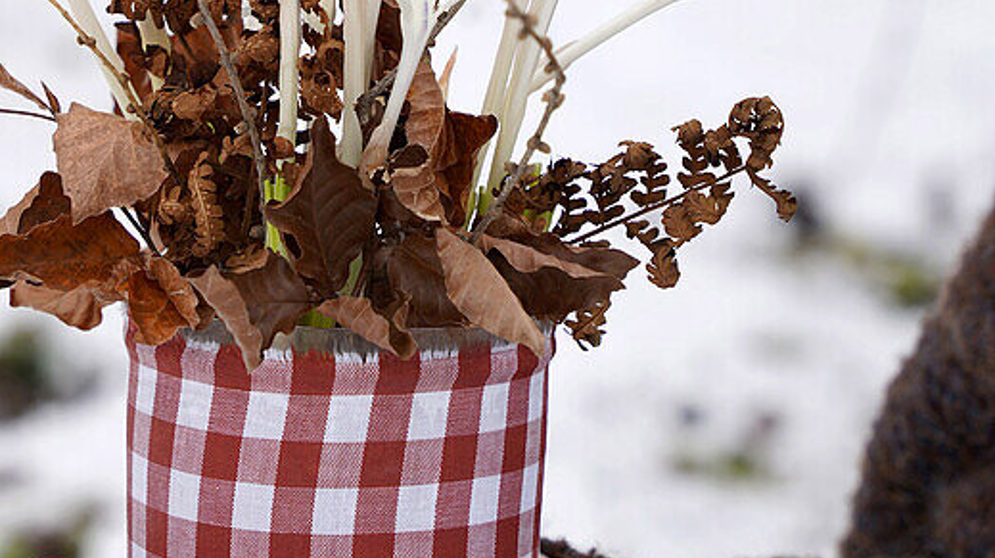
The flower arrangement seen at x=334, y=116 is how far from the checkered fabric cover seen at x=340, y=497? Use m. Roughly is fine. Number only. 0.08
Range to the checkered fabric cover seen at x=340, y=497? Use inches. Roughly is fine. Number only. 20
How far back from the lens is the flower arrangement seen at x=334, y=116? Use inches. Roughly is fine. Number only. 20
